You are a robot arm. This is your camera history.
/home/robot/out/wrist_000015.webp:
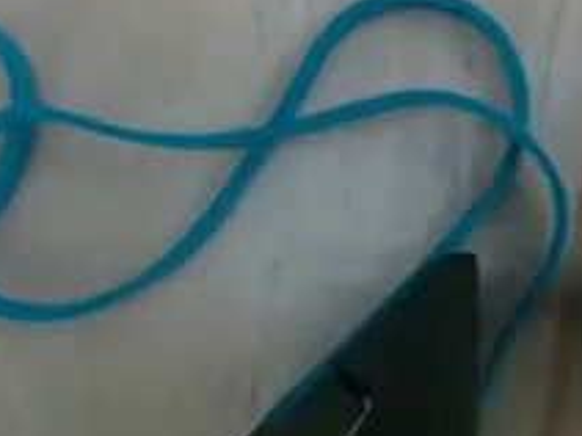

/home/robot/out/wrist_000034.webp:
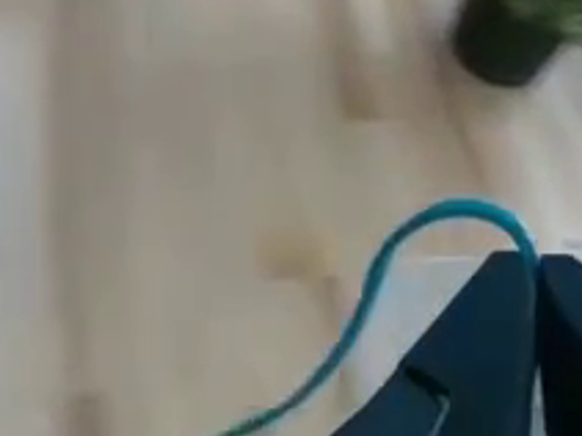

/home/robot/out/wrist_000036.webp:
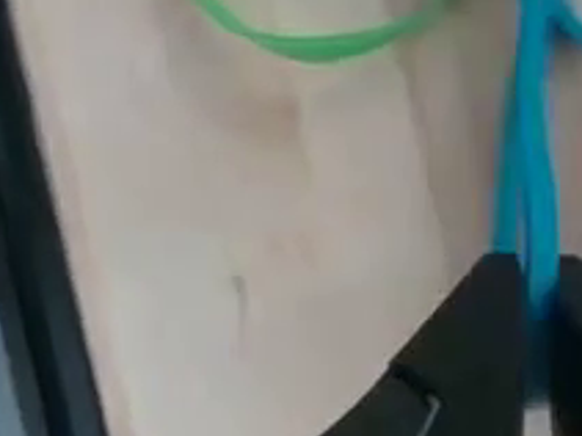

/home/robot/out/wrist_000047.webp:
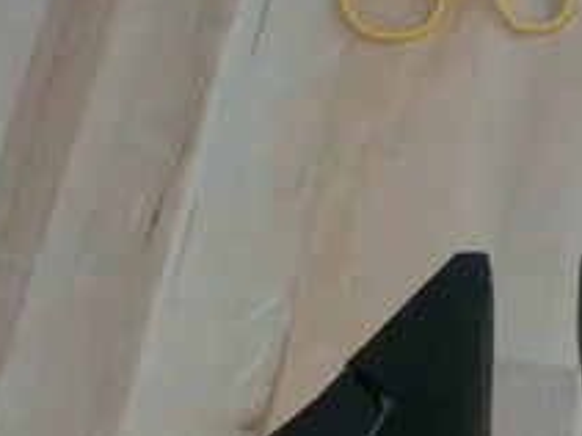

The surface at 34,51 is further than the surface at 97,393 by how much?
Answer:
roughly 4.7 centimeters
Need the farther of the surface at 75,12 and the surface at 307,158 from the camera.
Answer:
the surface at 75,12
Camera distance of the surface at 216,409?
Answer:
roughly 28.0 centimeters
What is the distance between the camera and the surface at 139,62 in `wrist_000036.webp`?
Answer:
roughly 14.9 centimeters
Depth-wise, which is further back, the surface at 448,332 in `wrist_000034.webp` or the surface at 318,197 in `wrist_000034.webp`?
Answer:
the surface at 318,197 in `wrist_000034.webp`
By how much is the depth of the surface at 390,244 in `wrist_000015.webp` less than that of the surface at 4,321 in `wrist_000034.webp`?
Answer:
28.6 centimeters
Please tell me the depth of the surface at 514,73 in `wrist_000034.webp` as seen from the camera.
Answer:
roughly 52.6 centimeters
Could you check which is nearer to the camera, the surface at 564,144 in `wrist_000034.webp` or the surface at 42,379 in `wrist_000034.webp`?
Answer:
the surface at 42,379 in `wrist_000034.webp`
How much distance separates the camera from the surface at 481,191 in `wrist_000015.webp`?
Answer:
roughly 10.9 centimeters
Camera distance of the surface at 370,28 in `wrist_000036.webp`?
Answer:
roughly 12.4 centimeters
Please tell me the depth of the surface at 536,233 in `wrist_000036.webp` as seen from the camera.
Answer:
roughly 10.8 centimeters
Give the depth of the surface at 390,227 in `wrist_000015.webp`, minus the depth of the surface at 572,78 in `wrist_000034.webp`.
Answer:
-44.7 centimeters
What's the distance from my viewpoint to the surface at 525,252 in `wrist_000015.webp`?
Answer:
roughly 10.8 centimeters
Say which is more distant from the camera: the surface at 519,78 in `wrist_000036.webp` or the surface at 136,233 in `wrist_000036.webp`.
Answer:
the surface at 136,233 in `wrist_000036.webp`
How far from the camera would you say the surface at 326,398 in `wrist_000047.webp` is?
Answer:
roughly 7.3 centimeters
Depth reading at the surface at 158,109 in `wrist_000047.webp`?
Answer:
roughly 31.7 centimeters
